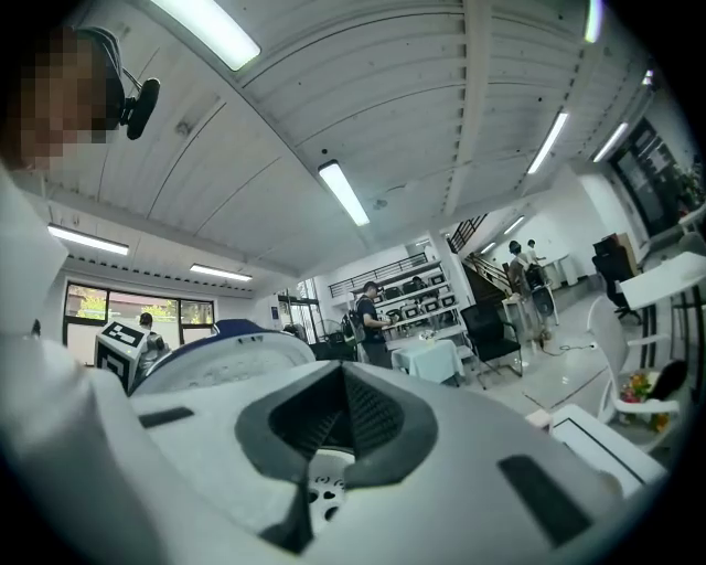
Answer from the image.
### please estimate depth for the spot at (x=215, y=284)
3.57 m

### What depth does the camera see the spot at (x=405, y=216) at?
3.01 m

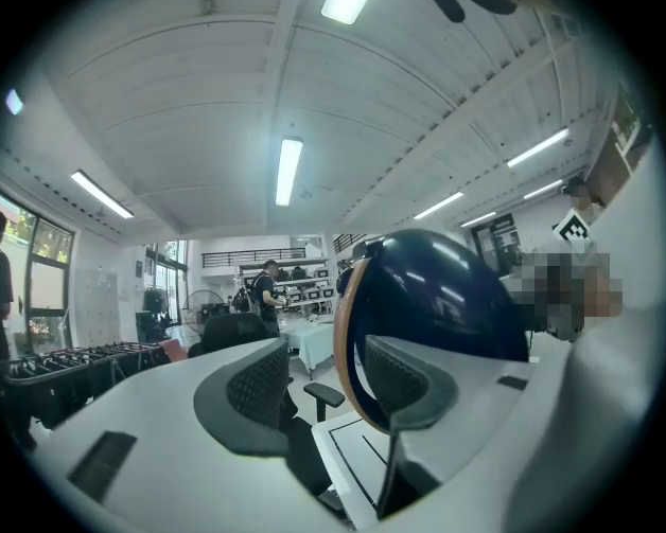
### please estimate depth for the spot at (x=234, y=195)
2.17 m

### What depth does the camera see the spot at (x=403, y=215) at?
4.15 m

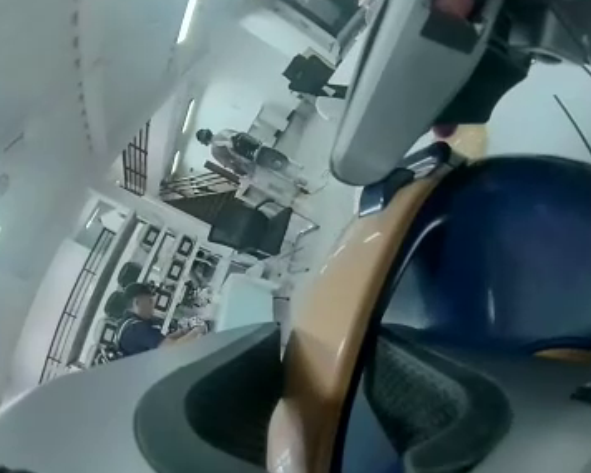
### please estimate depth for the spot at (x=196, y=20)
3.22 m

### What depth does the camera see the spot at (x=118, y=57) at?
2.13 m

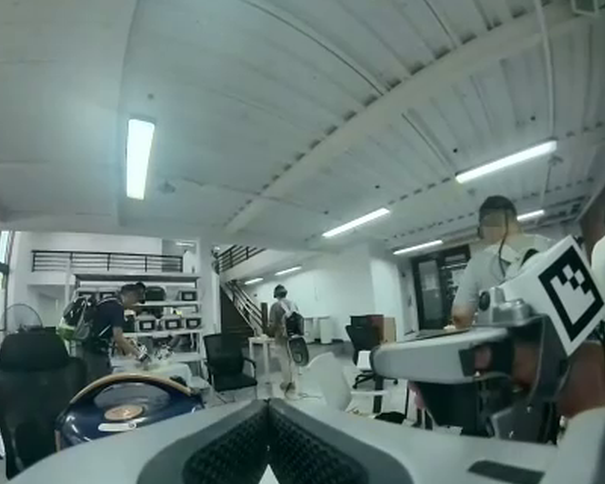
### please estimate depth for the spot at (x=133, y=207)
2.88 m

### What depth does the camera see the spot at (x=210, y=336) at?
2.52 m

